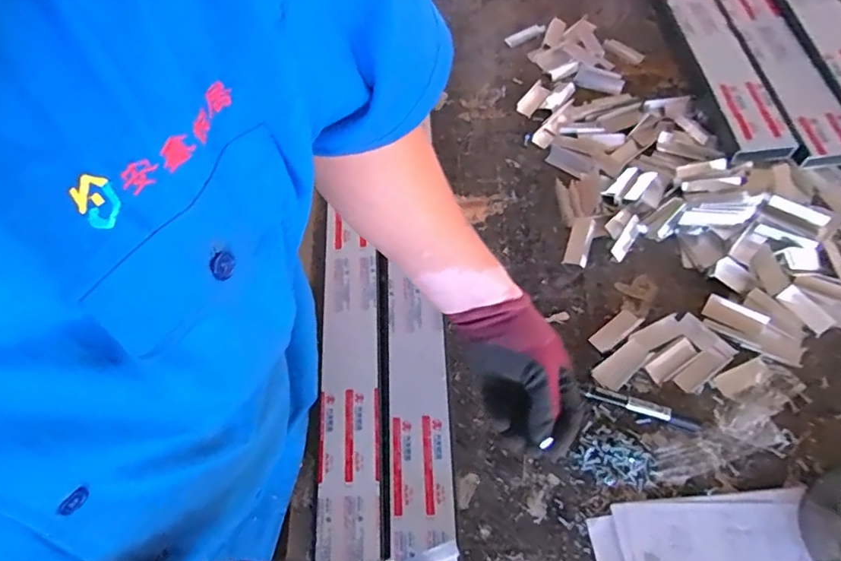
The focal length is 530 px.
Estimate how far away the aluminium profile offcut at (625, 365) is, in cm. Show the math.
Endpoints: (599, 385), (643, 345)
Physical size: about 7.4 cm
Size in the image = sqrt((643 - 599)^2 + (385 - 345)^2) = 59 px
Depth = focal length * physical size / size in the image = 530 * 7.4 / 59 = 66.5 cm
